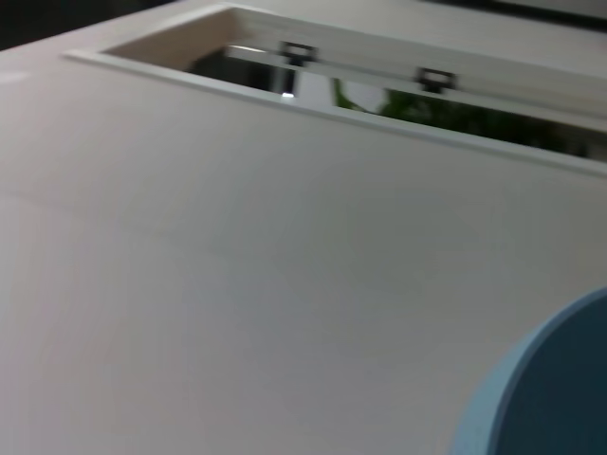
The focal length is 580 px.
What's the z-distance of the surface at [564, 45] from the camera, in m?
Approximately 2.314m.

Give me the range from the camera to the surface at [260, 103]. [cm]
It's about 131.0cm away.

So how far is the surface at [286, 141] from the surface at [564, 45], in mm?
Looks like 1703mm.

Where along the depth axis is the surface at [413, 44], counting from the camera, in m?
2.077m from the camera.

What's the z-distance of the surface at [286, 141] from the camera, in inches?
Close to 44.3in.

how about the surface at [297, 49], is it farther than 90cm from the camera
Yes

